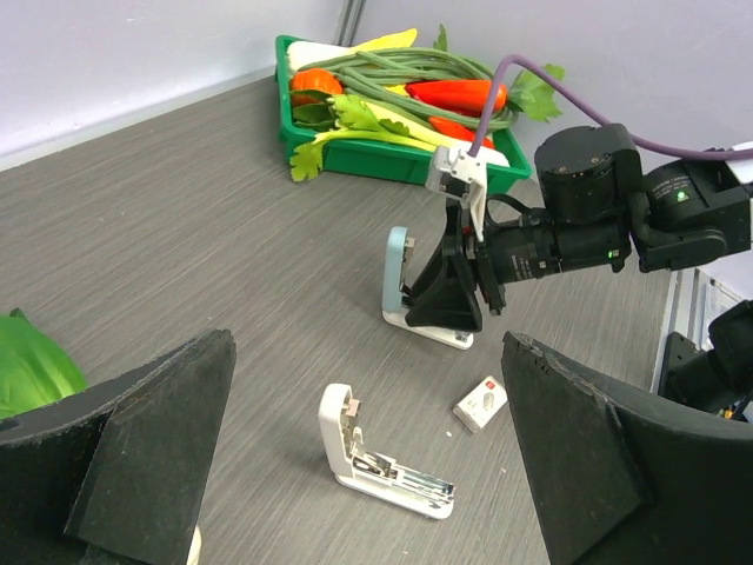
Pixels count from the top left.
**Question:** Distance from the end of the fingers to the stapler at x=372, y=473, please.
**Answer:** 0.254 meters

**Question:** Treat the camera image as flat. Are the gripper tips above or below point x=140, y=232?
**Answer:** below

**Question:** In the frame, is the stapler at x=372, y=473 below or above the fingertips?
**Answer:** below

